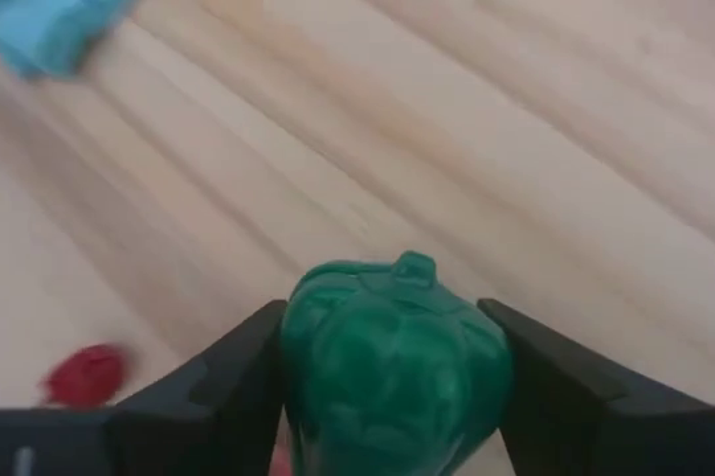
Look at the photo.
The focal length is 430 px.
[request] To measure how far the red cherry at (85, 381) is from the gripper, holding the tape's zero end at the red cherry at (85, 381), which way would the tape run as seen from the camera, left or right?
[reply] right
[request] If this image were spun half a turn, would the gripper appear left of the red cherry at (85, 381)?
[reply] yes
